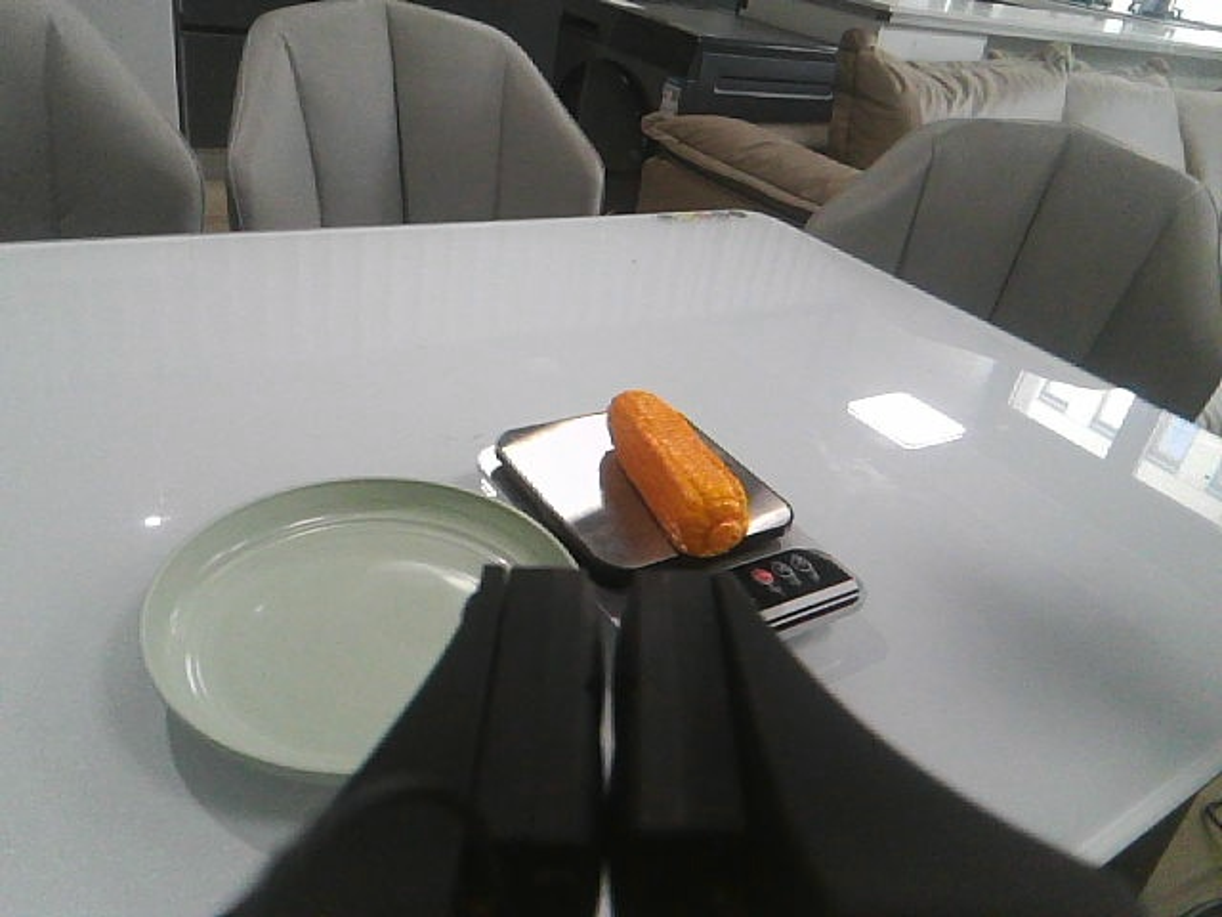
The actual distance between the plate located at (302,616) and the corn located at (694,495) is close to 0.198 m.
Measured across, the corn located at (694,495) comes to 0.045 m.
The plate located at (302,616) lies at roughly 0.443 m from the camera.
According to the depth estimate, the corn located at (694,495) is 0.476 m from the camera.
